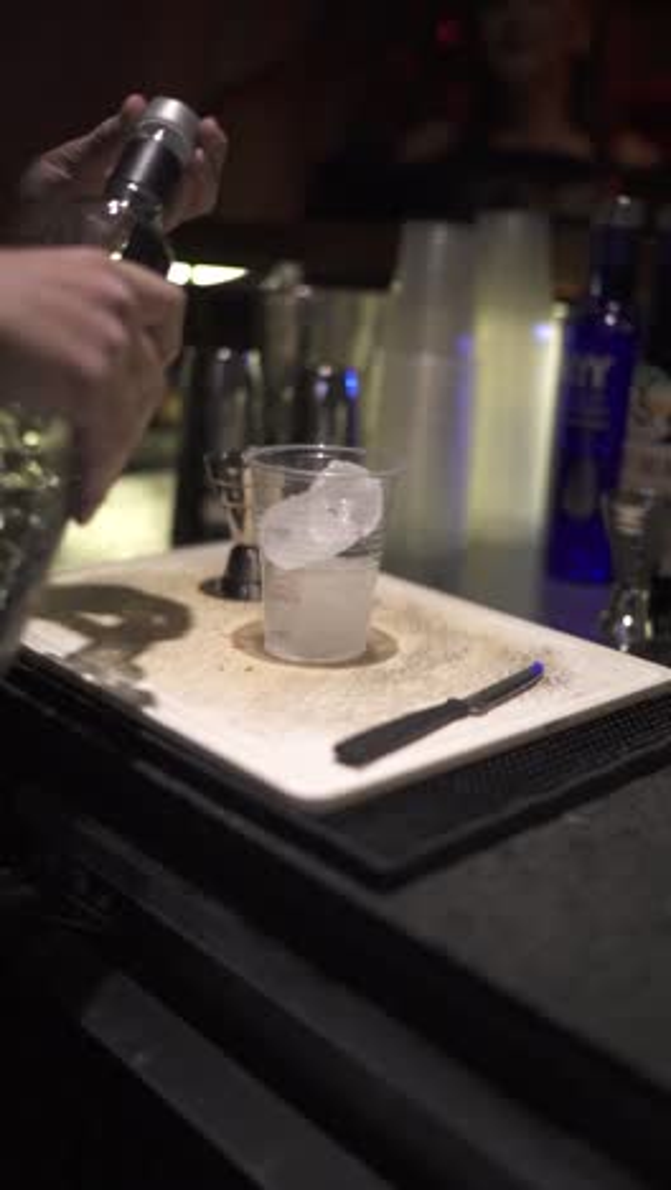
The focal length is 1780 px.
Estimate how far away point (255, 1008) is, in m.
0.836
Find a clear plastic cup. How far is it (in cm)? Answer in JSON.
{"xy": [318, 545], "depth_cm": 97.2}
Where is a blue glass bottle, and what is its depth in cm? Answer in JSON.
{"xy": [593, 395], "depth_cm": 129.2}
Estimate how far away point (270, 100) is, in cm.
154.1
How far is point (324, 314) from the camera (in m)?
1.463
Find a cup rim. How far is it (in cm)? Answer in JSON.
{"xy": [316, 448], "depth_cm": 103.4}
